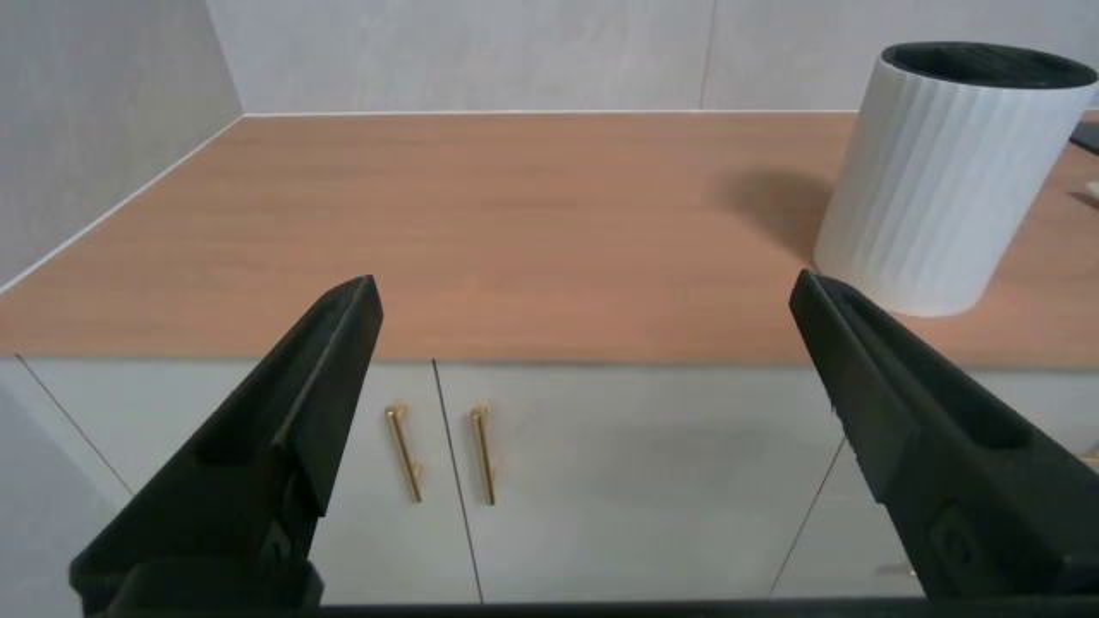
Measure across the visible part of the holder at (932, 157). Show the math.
True span: about 14.8 cm
Opposite edges: (857, 115), (1027, 210)
Span in pixels = sqrt((1027 - 857)^2 + (210 - 115)^2) = 195 px
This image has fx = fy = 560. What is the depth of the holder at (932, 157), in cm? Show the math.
Depth = focal length * true span / span in pixels = 560 * 14.8 / 195 = 42.5 cm
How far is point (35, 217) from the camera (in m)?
0.607
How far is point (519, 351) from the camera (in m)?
0.474
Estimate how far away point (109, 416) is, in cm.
53.4
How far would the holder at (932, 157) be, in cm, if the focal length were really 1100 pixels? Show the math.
Depth = focal length * true span / span in pixels = 1100 * 14.8 / 195 = 83.5 cm
